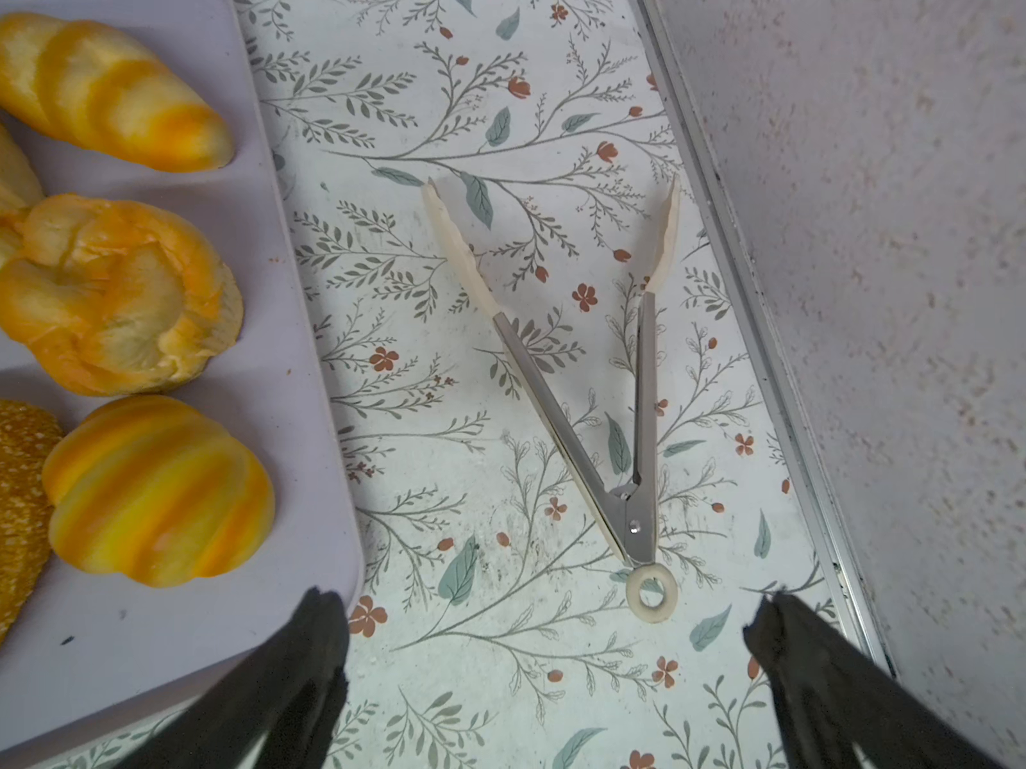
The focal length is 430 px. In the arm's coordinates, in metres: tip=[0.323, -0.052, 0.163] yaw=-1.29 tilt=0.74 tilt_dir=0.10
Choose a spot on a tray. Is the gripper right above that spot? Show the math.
Tray: pixel (113, 647)
Going straight down, the gripper lands at: (511, 546)
Gap right in the picture ~ -0.181 m
Gap up in the picture ~ -0.037 m
Picture right, in the arm's axes = (cos(yaw), sin(yaw)) = (cos(-1.29), sin(-1.29)) = (0.277, -0.961)
Picture up, in the arm's axes = (-sin(yaw), cos(yaw)) = (0.961, 0.277)
Move = gap right * picture right + gap up * picture up = -0.181 * (0.277, -0.961) + (-0.037) * (0.961, 0.277) = (-0.086, 0.164) m
Goal = tip + move = (0.323, -0.052) + (-0.086, 0.164) = (0.237, 0.112) m
Distance to move = sqrt((-0.086)**2 + 0.164**2) = 0.185 m
Lined up (within 0.02 m)? 0.185 >= 0.02, so no
